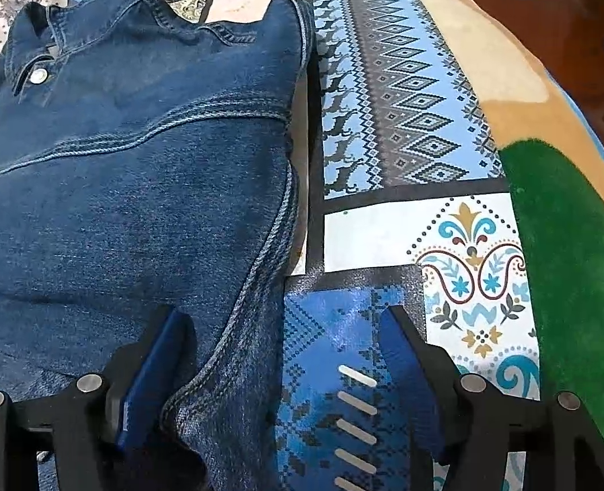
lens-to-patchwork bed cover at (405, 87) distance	163 mm.
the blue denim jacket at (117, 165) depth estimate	123 mm.
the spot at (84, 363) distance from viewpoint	100 mm.
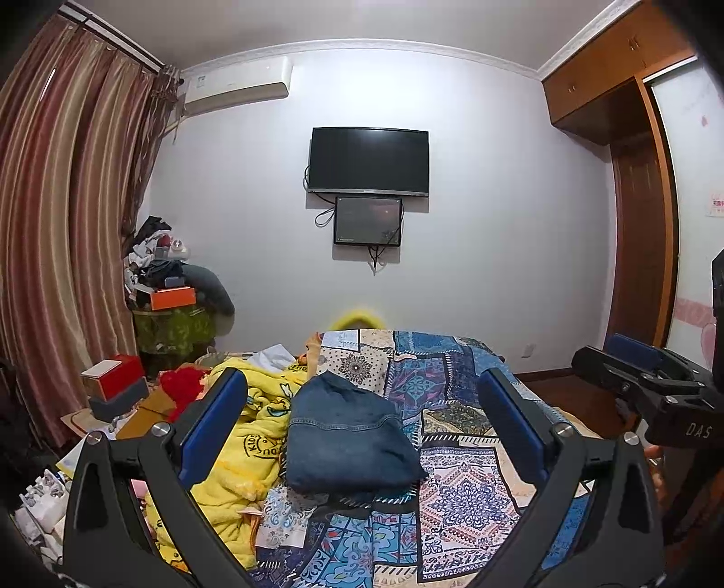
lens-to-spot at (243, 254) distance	1695 mm.
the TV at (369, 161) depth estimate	1530 mm.
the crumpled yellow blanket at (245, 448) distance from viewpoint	470 mm.
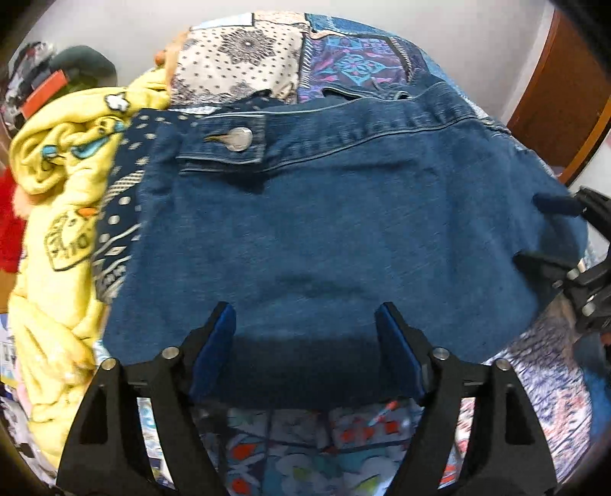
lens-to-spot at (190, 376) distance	60 mm.
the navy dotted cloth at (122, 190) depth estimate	149 mm.
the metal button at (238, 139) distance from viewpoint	134 mm.
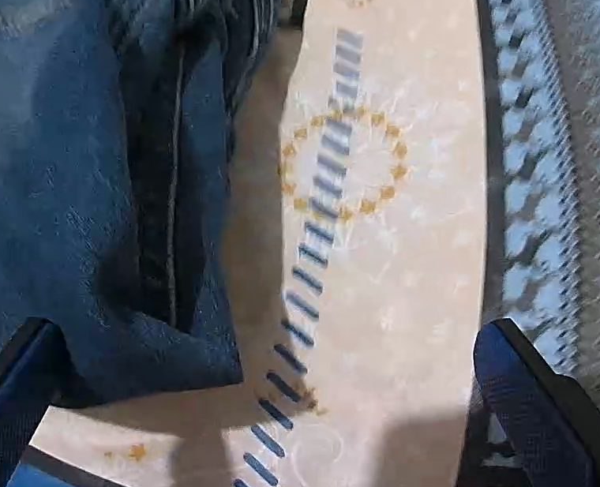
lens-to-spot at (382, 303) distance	157 mm.
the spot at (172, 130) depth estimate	150 mm.
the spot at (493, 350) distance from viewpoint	103 mm.
